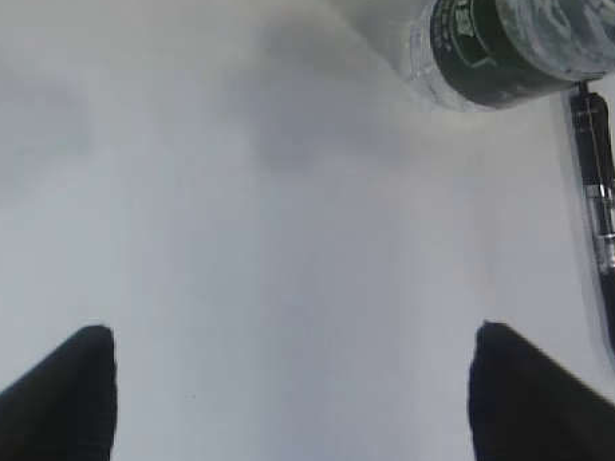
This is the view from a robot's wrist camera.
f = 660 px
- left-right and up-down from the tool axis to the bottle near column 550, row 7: Right 7 centimeters and up 6 centimeters.
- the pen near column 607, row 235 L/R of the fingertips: Right.
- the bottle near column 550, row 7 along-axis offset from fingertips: 10 centimeters.
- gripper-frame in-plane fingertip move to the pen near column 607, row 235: Right 15 centimeters and down 5 centimeters.
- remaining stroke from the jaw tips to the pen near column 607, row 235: 18 centimeters.
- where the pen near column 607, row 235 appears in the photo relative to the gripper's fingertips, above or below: Above.
